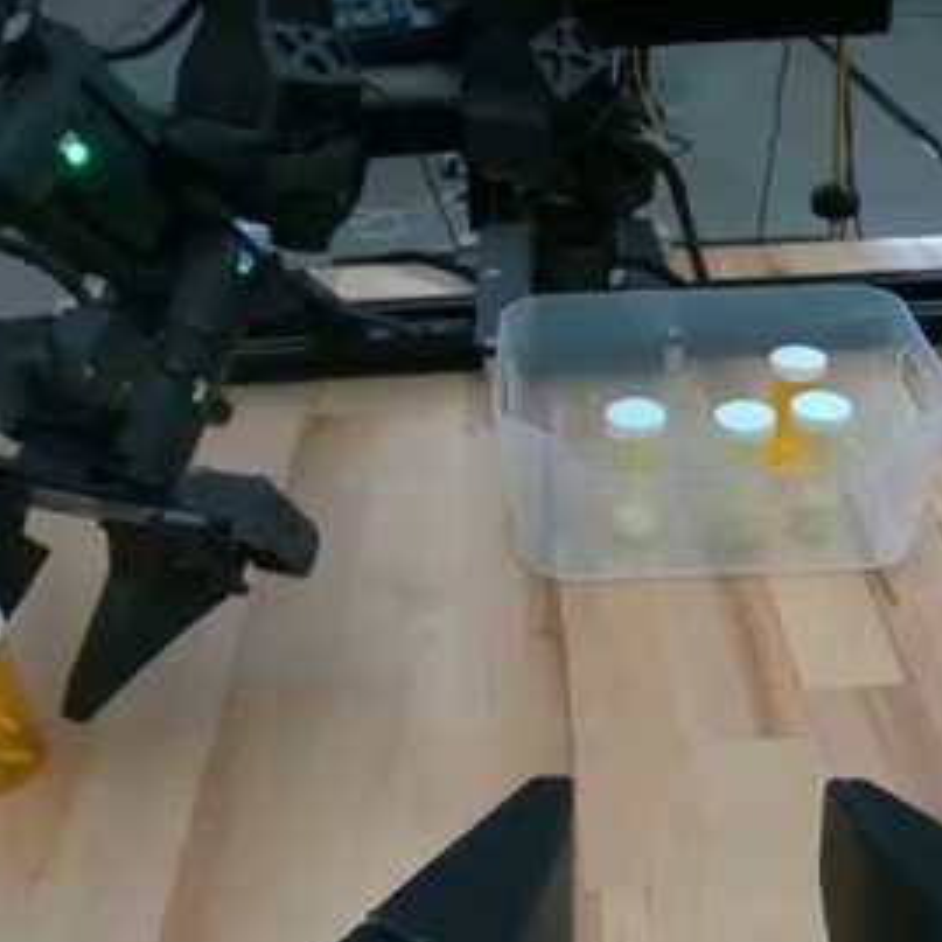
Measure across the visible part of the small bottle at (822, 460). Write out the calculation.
Real span ≈ 6.4 cm
Edge pixels: (822, 393), (822, 537)
Apparent span = 537 − 393 = 144 px
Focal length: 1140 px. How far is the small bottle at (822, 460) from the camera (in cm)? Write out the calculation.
Depth = focal length × real span ÷ apparent span = 1140 × 6.4 ÷ 144 = 50.7 cm
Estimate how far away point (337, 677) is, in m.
0.47
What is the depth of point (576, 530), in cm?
50.5
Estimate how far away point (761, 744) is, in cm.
43.5
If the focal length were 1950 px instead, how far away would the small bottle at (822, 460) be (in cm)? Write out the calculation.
Depth = focal length × real span ÷ apparent span = 1950 × 6.4 ÷ 144 = 86.7 cm
